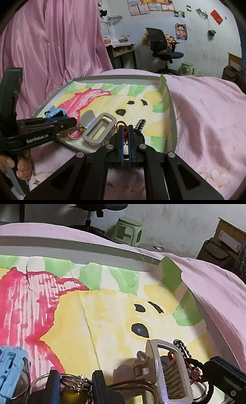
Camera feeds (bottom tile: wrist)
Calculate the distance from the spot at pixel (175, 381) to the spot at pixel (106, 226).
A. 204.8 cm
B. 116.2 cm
A

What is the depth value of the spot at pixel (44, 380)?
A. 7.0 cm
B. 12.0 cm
B

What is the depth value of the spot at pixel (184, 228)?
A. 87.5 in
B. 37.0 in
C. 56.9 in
A

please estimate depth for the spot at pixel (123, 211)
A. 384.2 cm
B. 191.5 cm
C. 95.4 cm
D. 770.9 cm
B

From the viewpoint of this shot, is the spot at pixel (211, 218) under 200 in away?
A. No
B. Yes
B

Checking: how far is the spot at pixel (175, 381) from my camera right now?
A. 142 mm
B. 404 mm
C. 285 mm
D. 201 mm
A

